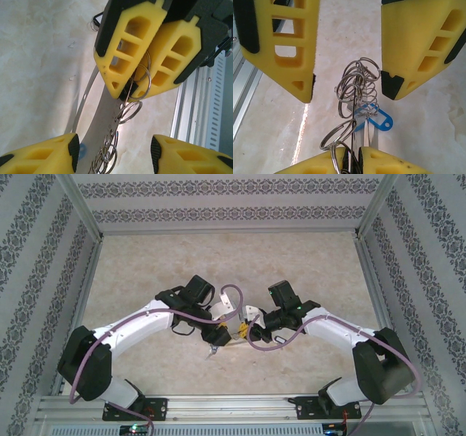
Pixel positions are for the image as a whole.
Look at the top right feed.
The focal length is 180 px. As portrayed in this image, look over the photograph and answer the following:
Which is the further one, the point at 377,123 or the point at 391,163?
the point at 377,123

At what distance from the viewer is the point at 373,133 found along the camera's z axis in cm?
21.5

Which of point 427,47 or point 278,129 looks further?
point 278,129

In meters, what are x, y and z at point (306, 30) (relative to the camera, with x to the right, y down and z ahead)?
(-0.015, -0.020, 0.065)

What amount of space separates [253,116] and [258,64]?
0.661 feet

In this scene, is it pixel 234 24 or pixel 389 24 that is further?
pixel 234 24

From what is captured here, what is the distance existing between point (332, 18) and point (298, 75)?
290mm

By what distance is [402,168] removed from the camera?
0.225 feet

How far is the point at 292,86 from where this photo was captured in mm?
78

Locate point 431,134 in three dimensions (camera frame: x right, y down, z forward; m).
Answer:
(0.097, 0.056, 0.210)

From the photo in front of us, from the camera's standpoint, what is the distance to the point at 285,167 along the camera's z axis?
0.661ft

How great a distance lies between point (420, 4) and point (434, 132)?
0.554 ft

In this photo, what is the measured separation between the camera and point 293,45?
67 mm

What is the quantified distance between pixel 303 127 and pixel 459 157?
0.182 metres

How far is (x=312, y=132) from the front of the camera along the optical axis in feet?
0.727

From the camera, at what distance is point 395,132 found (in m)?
0.214

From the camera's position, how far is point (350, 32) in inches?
12.36
